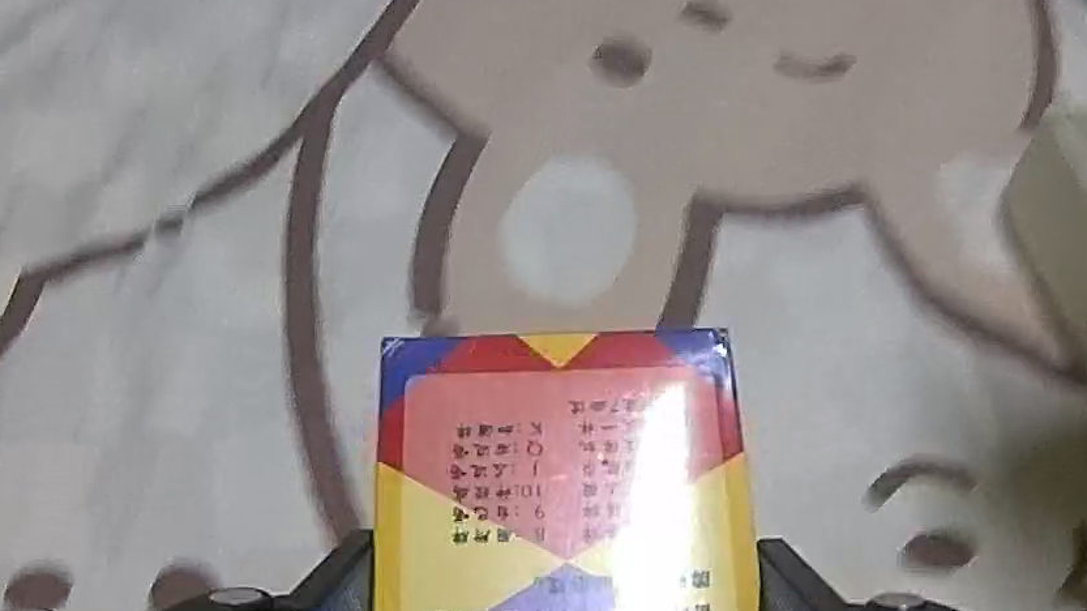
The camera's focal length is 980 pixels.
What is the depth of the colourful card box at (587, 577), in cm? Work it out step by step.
Physical size: about 5.4 cm
Edge pixels: (374, 583), (757, 574)
Apparent size = sqrt((757 - 374)^2 + (583 - 574)^2) = 383 px
Depth = focal length * physical size / apparent size = 980 * 5.4 / 383 = 13.8 cm
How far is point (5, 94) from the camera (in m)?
0.35
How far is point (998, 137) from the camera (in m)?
0.38
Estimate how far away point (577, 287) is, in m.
0.32
